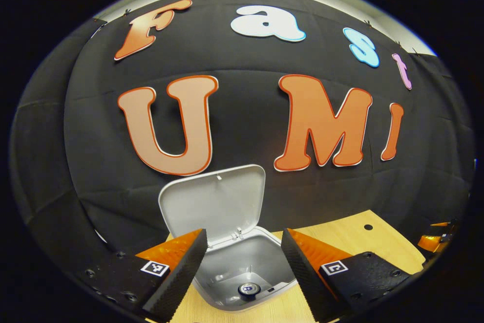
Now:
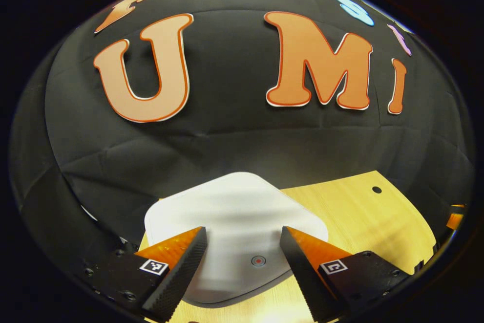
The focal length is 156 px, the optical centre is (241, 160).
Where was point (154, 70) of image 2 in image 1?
[181, 130]
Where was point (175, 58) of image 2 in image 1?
[201, 126]
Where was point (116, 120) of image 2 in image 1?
[140, 165]
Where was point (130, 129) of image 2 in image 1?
[153, 175]
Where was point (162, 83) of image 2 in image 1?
[188, 145]
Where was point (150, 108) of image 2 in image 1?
[175, 163]
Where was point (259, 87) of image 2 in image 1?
[269, 154]
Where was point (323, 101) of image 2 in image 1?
[321, 164]
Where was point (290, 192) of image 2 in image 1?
hidden
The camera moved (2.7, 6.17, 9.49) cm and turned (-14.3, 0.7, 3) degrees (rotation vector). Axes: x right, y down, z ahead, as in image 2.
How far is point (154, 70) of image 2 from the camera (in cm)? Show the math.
Same point in image 1: (181, 130)
Lens distortion: too large to triangulate
Depth by eye: about 27.6 cm
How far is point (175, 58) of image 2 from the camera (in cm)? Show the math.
Same point in image 1: (201, 126)
Lens distortion: too large to triangulate
Depth by eye: about 25.1 cm
